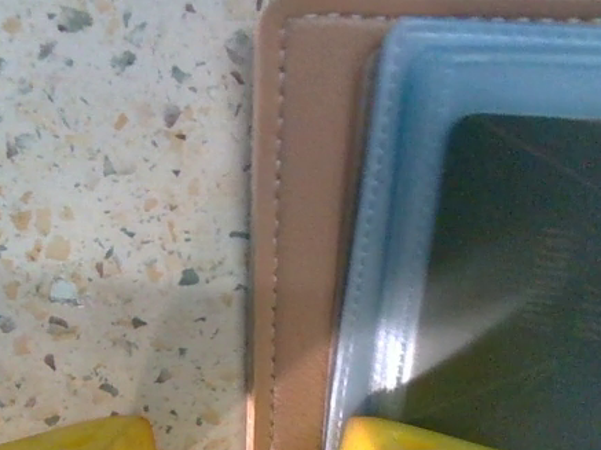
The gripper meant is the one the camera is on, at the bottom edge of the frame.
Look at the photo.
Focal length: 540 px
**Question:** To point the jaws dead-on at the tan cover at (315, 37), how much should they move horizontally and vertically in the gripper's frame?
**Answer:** 9 mm to the right / 65 mm up

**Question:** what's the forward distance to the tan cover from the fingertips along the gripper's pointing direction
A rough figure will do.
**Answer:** 12 mm

